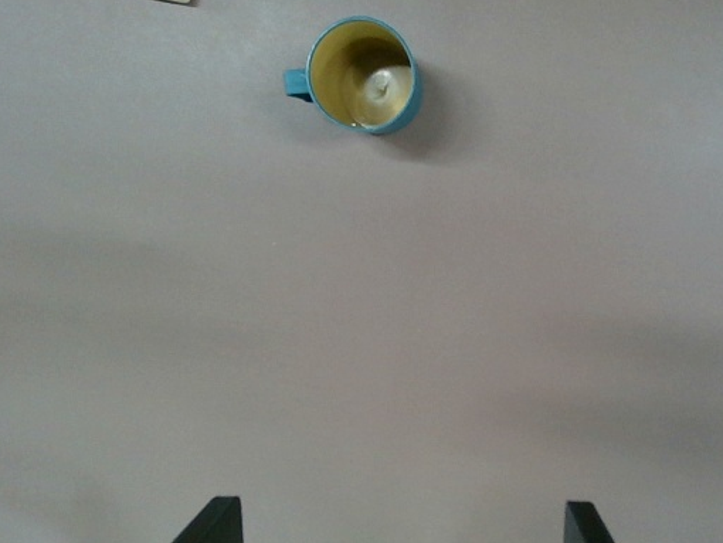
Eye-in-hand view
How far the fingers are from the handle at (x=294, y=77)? Estimated at 37.7 cm.
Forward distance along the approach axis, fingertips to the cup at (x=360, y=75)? 36.2 cm from the fingertips.
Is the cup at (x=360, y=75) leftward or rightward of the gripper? Hmm, left.
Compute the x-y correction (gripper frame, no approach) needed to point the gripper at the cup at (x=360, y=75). Shift 6.2 cm left and 23.5 cm up.
